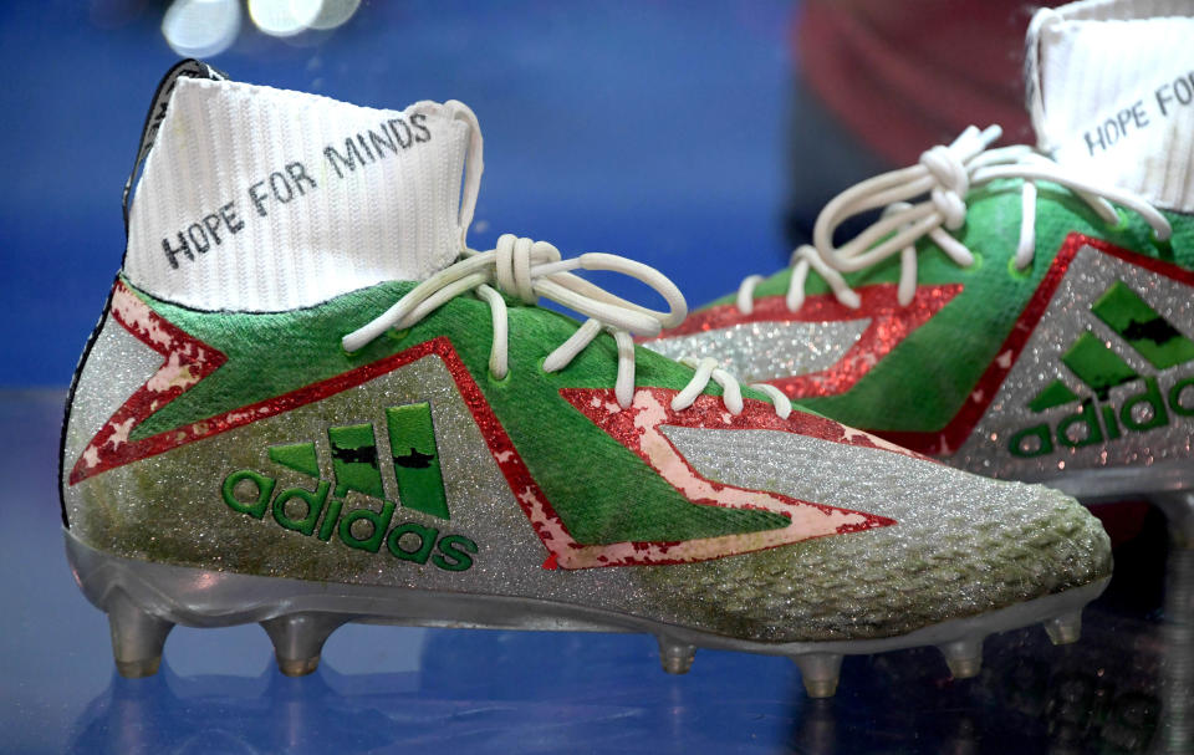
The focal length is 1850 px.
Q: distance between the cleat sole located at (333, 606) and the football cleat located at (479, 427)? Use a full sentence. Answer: The actual distance between the cleat sole located at (333, 606) and the football cleat located at (479, 427) is close to 0.071 m.
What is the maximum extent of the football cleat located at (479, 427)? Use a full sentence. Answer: The estimate for the length of the football cleat located at (479, 427) is 0.299 m.
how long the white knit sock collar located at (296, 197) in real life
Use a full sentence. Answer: Measured end to end, the white knit sock collar located at (296, 197) is approximately 0.102 m.
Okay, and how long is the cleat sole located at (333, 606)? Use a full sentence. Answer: Based on the photo, the length of the cleat sole located at (333, 606) is estimated at 0.303 m.
